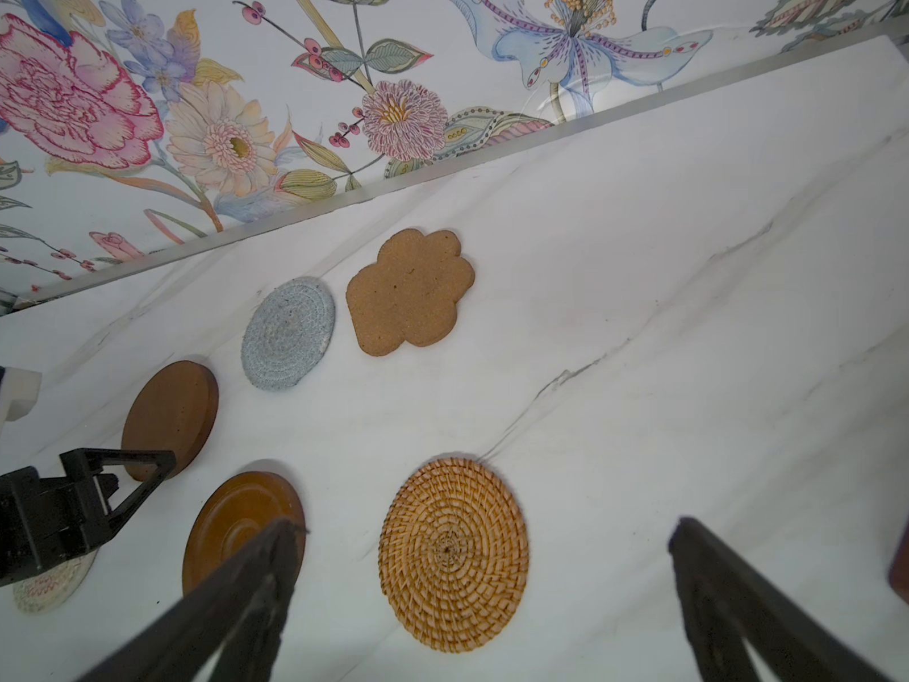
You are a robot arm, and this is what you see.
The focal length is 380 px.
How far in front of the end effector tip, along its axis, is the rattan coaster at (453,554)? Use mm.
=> 104 millimeters ahead.
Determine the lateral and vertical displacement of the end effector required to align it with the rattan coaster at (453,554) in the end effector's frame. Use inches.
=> Go 0.8 inches to the left and 6.1 inches down.
